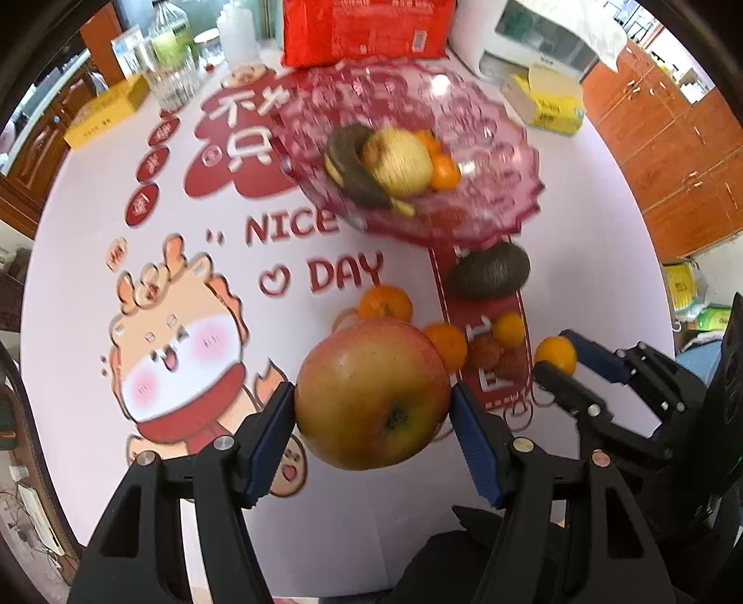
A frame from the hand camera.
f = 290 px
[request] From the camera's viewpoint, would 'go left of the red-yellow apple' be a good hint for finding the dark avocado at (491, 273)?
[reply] No.
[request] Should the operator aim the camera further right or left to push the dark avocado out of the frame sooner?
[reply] Left.
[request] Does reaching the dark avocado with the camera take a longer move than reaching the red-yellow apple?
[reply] Yes.
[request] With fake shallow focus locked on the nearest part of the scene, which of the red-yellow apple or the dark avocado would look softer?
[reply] The dark avocado.
